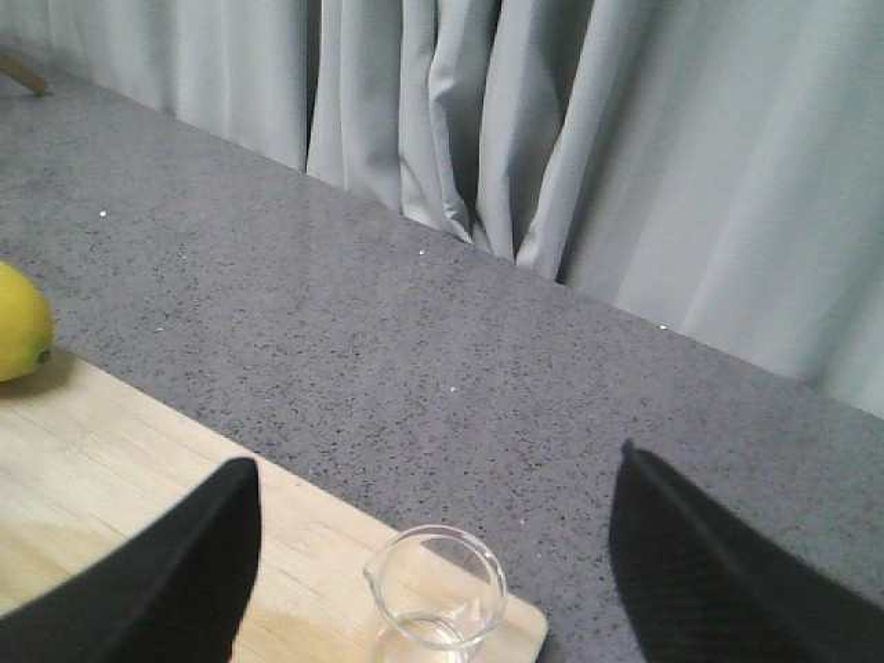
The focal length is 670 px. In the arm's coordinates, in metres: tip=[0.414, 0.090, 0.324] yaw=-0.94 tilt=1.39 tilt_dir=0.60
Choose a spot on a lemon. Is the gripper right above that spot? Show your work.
Lemon: at (25, 316)
Spot straight below the gripper: below the image
Error right in the image ≈ -0.199 m
Error up in the image ≈ 0.218 m
Image right, in the arm's axes = (cos(yaw), sin(yaw)) = (cos(-0.94), sin(-0.94)) = (0.590, -0.808)
Image up, in the arm's axes = (-sin(yaw), cos(yaw)) = (0.808, 0.590)
Move = error right × image right + error up × image up = -0.199 × (0.590, -0.808) + 0.218 × (0.808, 0.590) = (0.059, 0.289) m
Target = tip + move = (0.414, 0.090) + (0.059, 0.289) = (0.473, 0.379) m
Length of the move = √(0.059² + 0.289²) = 0.295 m
Lined up (within 0.02 m)? 0.295 ≥ 0.02, so no
